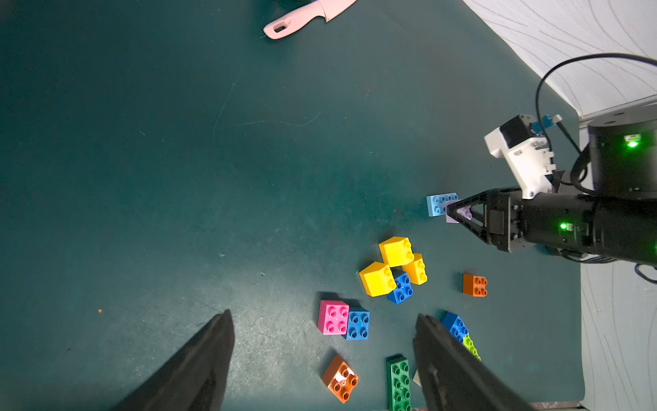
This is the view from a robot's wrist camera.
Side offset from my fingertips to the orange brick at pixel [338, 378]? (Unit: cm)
right: 1.6cm
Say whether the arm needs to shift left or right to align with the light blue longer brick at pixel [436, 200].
right
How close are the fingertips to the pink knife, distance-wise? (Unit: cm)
approx. 33.7cm
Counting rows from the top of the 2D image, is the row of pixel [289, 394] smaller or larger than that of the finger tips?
larger
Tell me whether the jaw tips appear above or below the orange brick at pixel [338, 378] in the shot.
above
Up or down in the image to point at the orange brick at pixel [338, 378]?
down
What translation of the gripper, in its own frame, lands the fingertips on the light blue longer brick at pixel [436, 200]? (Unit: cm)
right: 18.1cm / down: 7.9cm / forward: 27.0cm
